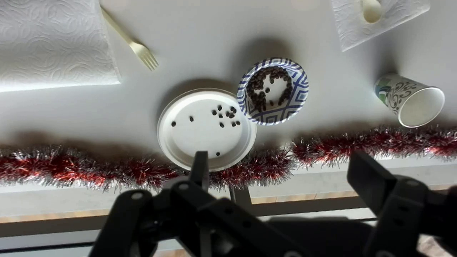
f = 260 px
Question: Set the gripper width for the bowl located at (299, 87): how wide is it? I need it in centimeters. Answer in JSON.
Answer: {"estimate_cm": 14.8}

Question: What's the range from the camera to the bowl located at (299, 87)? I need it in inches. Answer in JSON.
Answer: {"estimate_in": 21.8}

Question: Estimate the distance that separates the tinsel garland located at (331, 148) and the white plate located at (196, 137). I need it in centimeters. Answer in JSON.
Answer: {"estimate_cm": 33.4}

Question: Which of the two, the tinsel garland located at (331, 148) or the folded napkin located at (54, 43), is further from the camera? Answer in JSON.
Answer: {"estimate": "tinsel garland"}

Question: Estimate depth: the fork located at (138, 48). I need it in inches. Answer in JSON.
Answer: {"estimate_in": 19.3}

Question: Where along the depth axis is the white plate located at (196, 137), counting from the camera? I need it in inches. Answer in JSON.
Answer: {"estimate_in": 24.3}

